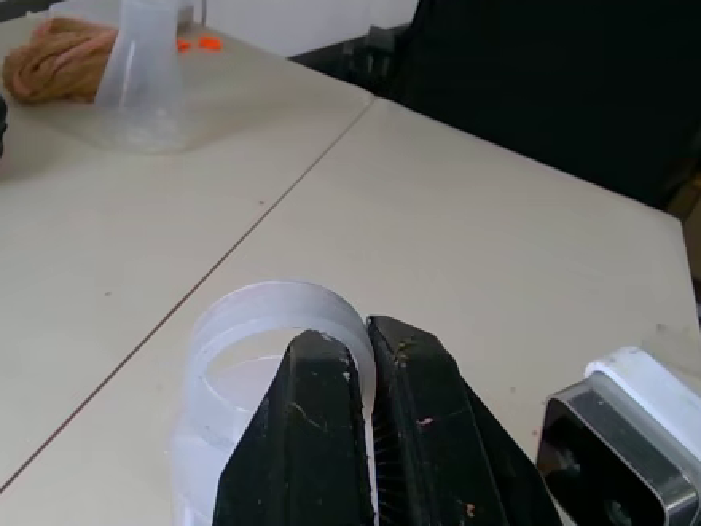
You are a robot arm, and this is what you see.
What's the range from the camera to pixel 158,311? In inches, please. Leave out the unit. 15.9
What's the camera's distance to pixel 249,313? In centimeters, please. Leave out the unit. 10.3
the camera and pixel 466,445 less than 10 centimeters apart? yes
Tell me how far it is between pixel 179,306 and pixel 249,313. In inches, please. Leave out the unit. 12.8
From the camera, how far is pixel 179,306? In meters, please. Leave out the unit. 0.413
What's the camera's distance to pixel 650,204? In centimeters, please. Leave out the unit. 87.2
